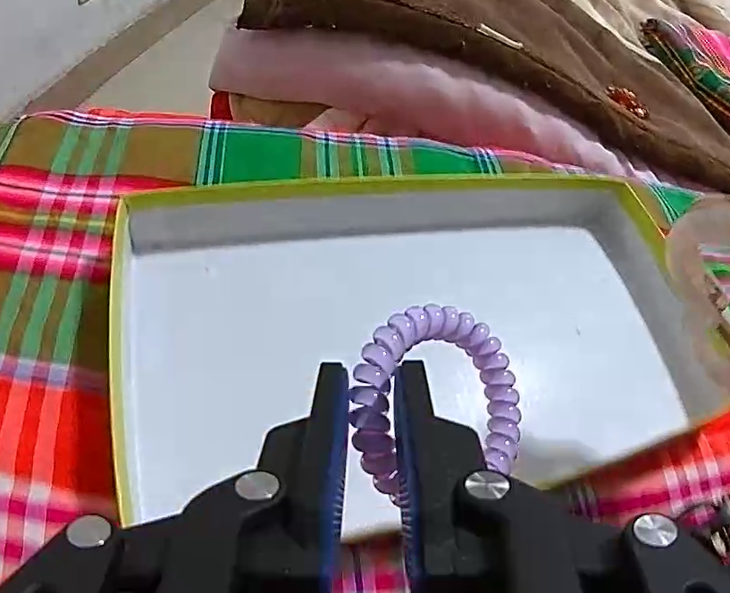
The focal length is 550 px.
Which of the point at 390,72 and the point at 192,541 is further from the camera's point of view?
the point at 390,72

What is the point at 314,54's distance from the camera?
0.415 metres

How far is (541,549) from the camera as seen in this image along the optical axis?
0.222 ft

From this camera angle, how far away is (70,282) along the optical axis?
22.4 centimetres

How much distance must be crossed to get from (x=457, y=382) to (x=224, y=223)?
12.8cm

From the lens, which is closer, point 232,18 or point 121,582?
point 121,582

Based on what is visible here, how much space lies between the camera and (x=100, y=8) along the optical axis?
927mm

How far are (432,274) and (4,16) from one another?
0.895 metres

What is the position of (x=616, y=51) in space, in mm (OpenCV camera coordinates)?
(297, -279, 547)

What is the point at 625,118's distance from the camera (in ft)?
1.454

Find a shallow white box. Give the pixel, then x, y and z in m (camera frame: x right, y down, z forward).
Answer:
(162, 266), at (-0.094, -0.012, 0.242)

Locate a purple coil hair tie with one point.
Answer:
(448, 364)

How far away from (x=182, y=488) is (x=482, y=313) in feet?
0.516

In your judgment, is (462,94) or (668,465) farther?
(462,94)

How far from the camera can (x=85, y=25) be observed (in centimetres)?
91.0

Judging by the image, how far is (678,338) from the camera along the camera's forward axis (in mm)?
267

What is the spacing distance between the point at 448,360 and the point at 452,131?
0.245m

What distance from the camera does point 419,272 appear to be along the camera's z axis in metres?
0.268

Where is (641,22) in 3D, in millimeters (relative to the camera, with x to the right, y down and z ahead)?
(422, -403, 680)
